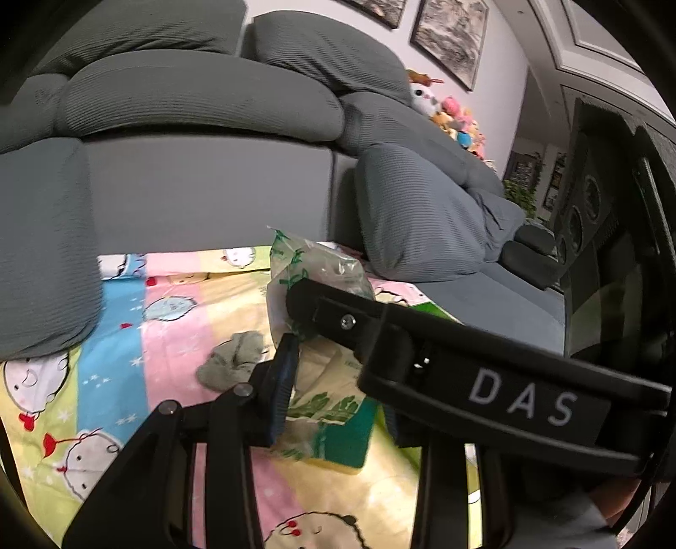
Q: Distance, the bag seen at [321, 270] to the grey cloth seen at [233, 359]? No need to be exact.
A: About 26 cm.
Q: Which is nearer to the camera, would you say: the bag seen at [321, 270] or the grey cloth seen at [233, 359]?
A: The bag is nearer.
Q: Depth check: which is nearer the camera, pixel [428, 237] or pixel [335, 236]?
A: Pixel [428, 237] is the nearer one.
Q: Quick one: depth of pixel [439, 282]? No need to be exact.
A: I'd estimate 75 cm.
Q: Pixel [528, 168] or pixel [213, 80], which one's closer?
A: Pixel [213, 80] is nearer.
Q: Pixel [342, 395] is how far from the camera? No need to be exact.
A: I'd say 12 cm.
